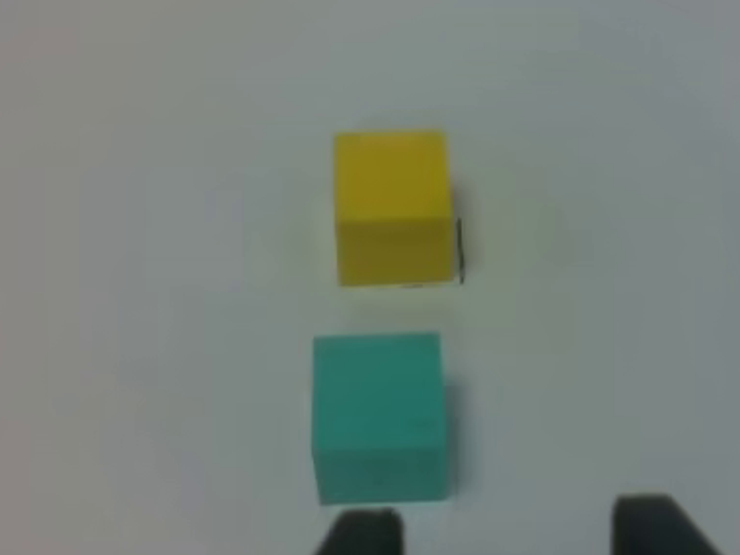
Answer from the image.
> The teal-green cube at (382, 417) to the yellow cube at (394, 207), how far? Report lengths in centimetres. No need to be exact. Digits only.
8
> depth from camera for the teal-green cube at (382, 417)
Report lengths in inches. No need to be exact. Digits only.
14
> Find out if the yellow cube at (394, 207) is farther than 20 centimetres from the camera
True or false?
True.
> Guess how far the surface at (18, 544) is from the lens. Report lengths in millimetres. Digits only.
374
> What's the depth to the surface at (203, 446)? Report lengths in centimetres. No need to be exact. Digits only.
39
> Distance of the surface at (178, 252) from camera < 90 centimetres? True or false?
True.
